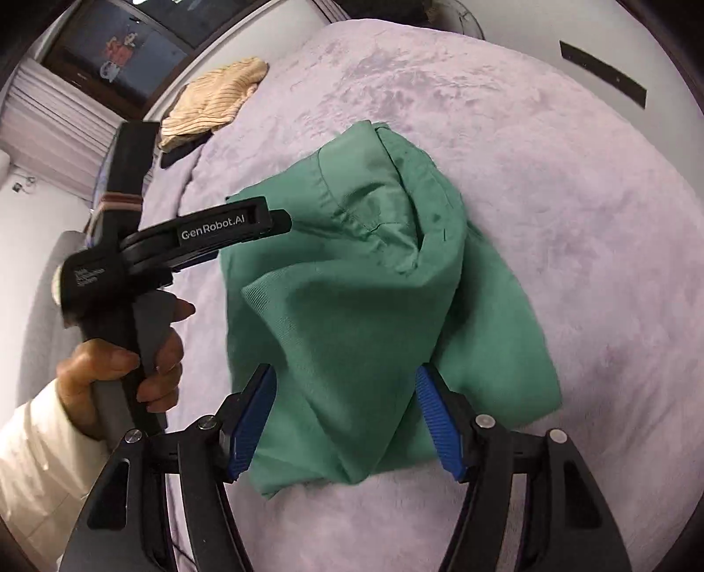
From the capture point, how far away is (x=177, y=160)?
846 mm

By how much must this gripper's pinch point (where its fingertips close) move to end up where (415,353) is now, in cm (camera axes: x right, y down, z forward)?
(4.0, -0.5, 2.5)

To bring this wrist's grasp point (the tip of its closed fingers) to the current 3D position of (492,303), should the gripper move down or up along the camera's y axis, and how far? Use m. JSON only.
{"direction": "up", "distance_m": 0.034}

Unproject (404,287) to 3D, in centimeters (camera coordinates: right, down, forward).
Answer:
(3.2, -0.7, 14.6)

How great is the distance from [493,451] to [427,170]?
18.4cm

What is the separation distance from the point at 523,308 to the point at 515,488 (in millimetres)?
119

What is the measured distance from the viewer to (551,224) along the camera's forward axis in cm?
14.5

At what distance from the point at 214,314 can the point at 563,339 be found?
396 millimetres

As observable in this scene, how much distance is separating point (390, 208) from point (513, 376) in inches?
5.67

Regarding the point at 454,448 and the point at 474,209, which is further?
the point at 474,209

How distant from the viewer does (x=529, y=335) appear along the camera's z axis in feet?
0.454

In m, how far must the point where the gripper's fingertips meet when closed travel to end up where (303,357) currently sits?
0.023

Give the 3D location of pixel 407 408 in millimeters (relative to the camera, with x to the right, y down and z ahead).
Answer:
(41, 71, 164)

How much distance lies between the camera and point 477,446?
63mm

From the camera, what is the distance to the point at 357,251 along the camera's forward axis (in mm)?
211

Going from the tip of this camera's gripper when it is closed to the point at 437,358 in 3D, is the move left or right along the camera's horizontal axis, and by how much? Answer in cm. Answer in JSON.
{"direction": "right", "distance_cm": 6.0}

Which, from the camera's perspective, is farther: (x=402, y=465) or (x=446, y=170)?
(x=446, y=170)

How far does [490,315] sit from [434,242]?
0.060m

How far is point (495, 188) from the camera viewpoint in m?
0.179

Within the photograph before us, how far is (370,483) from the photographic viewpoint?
0.167 m

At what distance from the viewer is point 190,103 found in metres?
0.728

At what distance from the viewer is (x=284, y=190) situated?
0.810 feet

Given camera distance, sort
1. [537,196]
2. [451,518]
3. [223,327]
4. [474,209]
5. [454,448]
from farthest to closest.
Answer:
[223,327]
[474,209]
[537,196]
[451,518]
[454,448]

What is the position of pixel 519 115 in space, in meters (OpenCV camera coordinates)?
(0.163, -0.173, 0.169)

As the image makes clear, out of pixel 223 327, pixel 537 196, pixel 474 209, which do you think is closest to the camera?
pixel 537 196

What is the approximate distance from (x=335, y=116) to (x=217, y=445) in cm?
44.1
